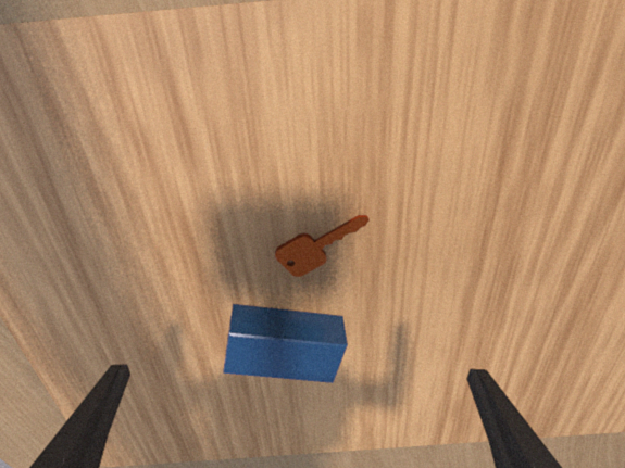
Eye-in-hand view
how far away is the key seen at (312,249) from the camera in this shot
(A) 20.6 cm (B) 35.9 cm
(A)
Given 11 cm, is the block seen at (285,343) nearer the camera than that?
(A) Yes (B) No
(B)
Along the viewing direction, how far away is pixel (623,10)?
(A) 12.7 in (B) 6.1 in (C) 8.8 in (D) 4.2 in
(B)
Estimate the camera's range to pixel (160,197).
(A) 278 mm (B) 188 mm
(B)
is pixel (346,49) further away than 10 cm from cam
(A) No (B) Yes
(B)
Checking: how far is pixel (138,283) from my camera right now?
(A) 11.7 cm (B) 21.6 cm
(B)
